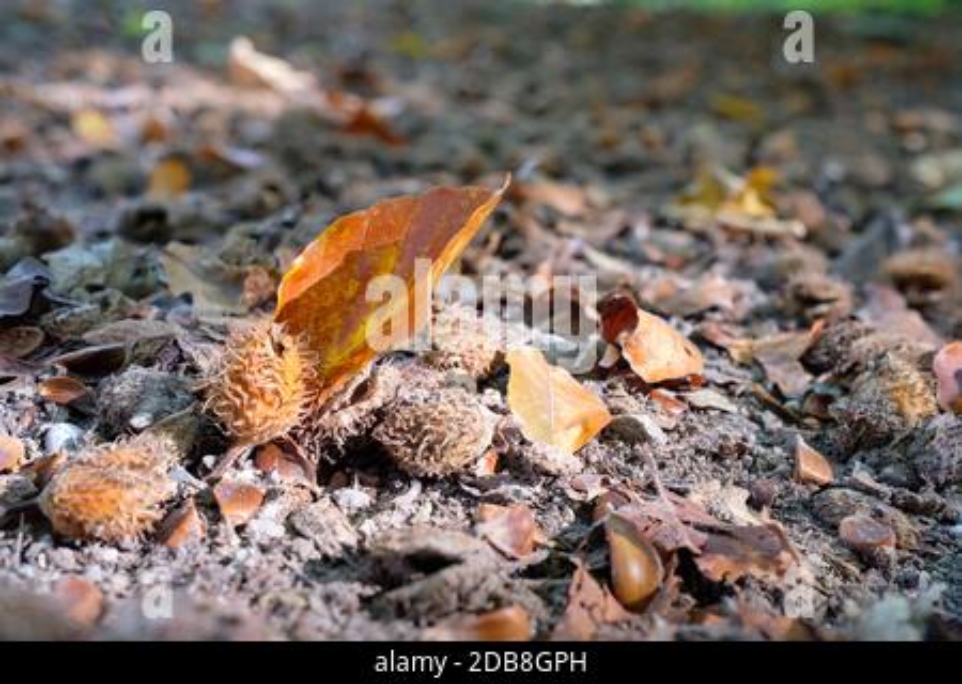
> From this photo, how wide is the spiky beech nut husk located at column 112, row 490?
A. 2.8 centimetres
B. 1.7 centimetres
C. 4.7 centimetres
B.
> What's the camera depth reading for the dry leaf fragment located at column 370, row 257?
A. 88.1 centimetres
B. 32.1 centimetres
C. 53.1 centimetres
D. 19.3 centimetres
B.
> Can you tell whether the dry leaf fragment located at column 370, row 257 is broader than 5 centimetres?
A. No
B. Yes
A.
